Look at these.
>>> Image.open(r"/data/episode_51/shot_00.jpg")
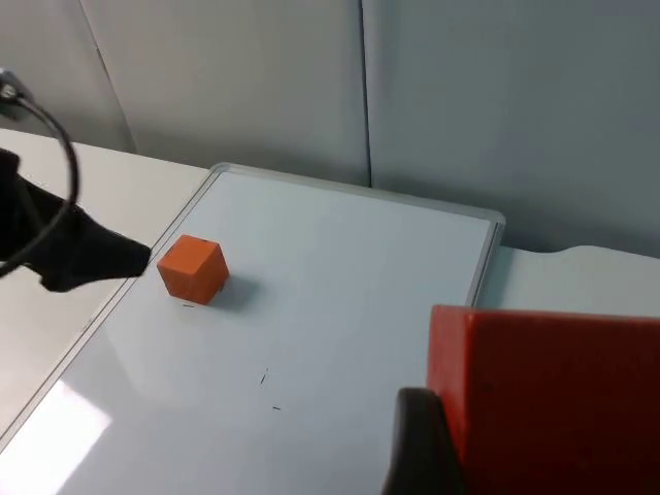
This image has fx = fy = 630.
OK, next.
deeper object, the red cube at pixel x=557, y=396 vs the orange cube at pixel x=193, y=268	The orange cube
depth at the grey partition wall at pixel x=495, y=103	67.6 centimetres
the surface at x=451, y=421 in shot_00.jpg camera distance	10.5 centimetres
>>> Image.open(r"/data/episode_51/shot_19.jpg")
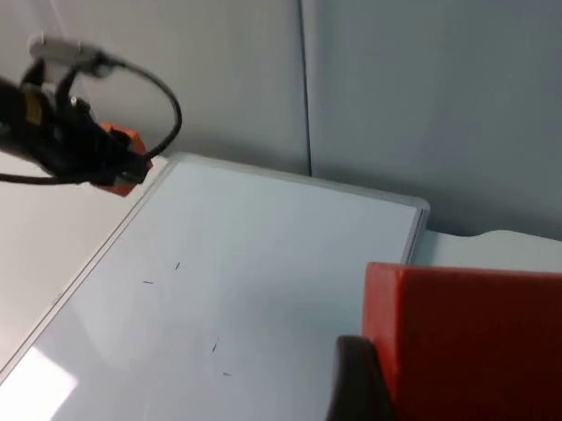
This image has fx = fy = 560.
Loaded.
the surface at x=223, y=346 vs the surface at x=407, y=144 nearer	The surface at x=223, y=346
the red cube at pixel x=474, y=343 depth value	10.3 centimetres
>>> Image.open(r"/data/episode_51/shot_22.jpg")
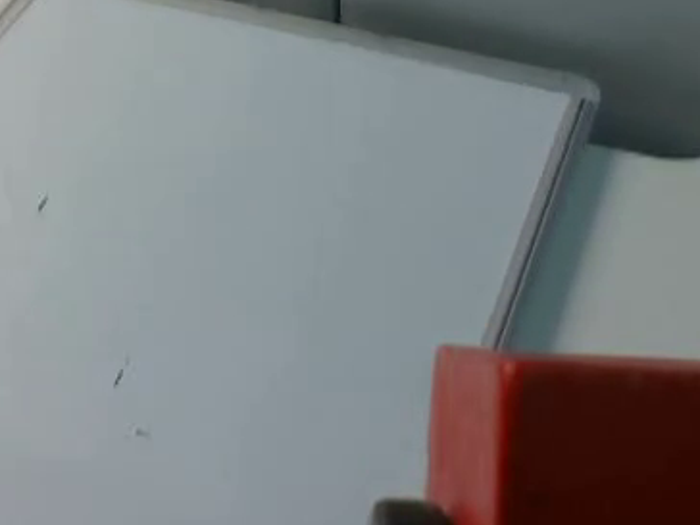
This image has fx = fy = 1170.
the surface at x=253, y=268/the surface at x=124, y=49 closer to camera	The surface at x=253, y=268
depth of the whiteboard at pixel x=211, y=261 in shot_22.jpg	64.3 centimetres
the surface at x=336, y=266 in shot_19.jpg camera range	68.9 centimetres
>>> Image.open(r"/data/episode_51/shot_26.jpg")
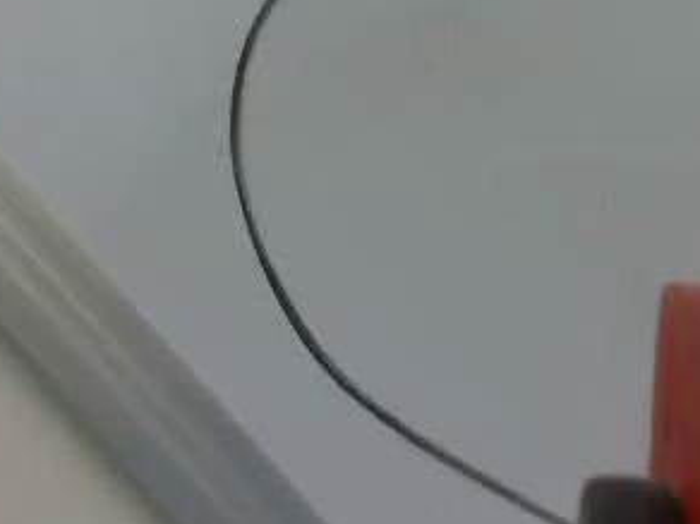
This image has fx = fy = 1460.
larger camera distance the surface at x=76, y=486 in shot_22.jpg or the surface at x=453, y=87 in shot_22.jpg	The surface at x=453, y=87 in shot_22.jpg
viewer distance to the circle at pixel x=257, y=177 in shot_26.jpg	22.6 centimetres
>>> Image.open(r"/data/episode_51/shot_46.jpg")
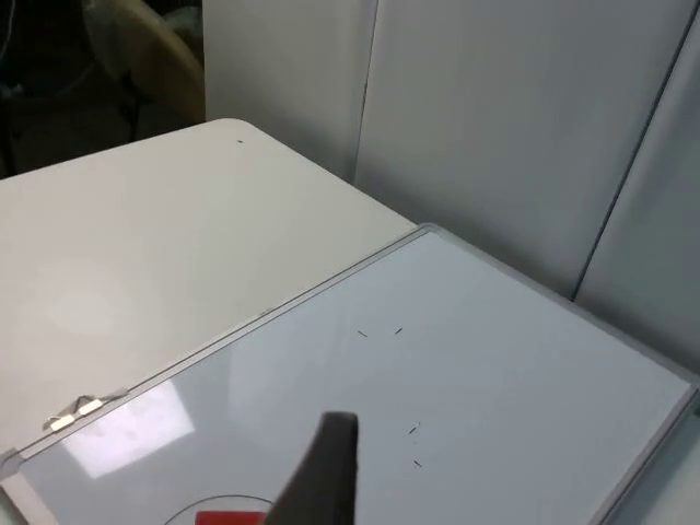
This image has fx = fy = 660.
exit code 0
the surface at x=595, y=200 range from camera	77.4 centimetres
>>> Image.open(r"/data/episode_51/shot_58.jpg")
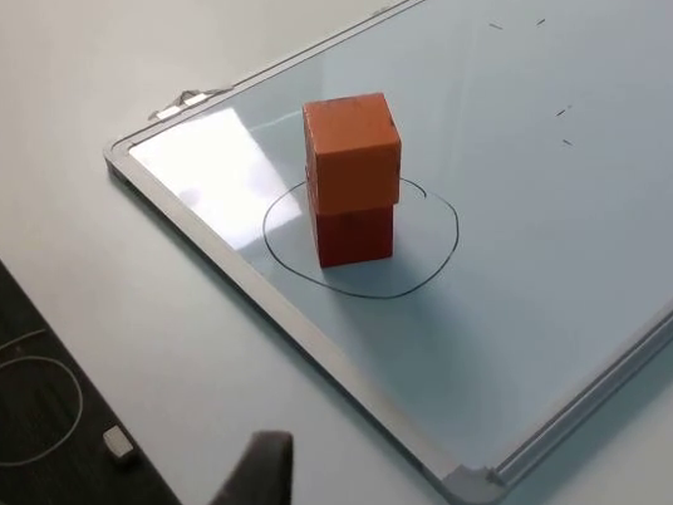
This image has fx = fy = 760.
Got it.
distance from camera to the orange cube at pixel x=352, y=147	44.2 centimetres
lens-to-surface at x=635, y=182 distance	57.0 centimetres
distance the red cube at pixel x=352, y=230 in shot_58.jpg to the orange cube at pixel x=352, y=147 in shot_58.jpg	6.9 centimetres
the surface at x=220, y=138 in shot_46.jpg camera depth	106.4 centimetres
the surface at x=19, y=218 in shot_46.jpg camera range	83.4 centimetres
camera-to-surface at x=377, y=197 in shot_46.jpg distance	104.4 centimetres
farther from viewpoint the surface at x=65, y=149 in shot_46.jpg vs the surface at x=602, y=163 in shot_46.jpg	The surface at x=65, y=149 in shot_46.jpg
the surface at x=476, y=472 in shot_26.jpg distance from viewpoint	22.3 centimetres
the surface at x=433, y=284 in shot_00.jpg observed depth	68.9 centimetres
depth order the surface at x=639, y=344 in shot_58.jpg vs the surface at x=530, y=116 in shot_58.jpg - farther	The surface at x=530, y=116 in shot_58.jpg
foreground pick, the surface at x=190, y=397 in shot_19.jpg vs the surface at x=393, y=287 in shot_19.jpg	The surface at x=393, y=287 in shot_19.jpg
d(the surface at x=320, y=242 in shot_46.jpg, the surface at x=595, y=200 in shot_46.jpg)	33.9 centimetres
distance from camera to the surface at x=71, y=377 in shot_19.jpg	60.2 centimetres
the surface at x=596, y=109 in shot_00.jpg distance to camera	63.4 centimetres
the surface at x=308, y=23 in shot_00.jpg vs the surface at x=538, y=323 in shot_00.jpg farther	The surface at x=308, y=23 in shot_00.jpg
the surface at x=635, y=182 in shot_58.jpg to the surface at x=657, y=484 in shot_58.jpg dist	23.7 centimetres
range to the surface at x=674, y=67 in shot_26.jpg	22.1 centimetres
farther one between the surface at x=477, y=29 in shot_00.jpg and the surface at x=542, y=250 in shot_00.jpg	The surface at x=542, y=250 in shot_00.jpg
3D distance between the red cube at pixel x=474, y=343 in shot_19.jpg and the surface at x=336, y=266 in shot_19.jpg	58.9 centimetres
